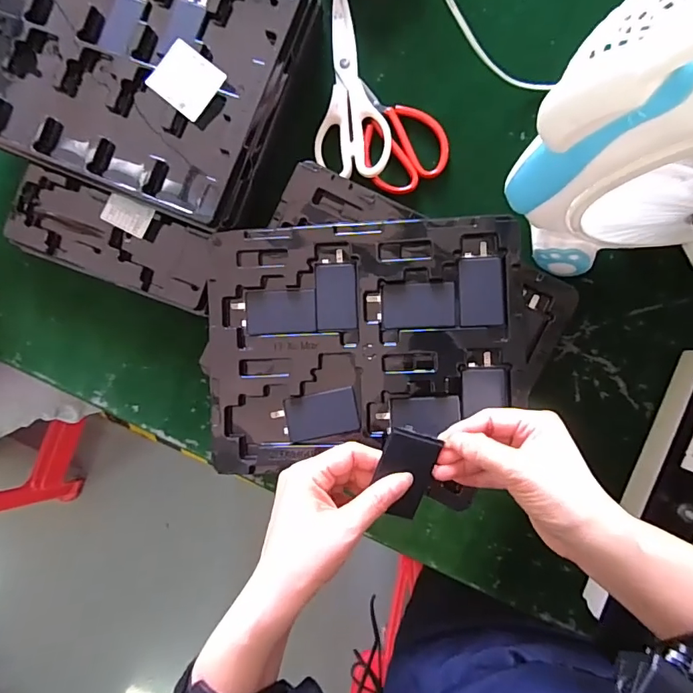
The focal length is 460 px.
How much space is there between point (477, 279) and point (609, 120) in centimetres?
17.2

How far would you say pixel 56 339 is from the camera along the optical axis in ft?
1.701

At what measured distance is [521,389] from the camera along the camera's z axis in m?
0.390

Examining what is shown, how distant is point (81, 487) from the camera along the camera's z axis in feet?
4.483

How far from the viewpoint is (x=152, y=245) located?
0.486m

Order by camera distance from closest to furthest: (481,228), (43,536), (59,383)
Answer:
(481,228) → (59,383) → (43,536)

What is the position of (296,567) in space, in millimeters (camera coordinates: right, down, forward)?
(-31, 140, 297)

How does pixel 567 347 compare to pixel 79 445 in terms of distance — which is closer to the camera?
pixel 567 347

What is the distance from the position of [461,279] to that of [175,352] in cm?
30.7

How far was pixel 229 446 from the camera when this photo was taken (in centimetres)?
41.8

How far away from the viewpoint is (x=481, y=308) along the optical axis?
39.6 centimetres

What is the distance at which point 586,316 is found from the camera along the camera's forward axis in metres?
0.444

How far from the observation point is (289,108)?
0.457 metres

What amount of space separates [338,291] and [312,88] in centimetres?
21.9

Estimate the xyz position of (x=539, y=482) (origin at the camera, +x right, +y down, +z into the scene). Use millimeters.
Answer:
(119, 83, 281)

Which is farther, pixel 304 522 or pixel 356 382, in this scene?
pixel 356 382

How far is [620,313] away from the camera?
44.2cm

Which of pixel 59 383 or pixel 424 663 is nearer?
pixel 424 663

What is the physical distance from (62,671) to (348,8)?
174.6 cm

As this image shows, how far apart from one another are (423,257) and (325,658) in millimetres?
1048

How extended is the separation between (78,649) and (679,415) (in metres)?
1.664

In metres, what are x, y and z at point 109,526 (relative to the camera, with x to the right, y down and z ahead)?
(-0.711, 0.539, 1.433)

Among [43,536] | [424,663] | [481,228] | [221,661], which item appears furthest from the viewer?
[43,536]
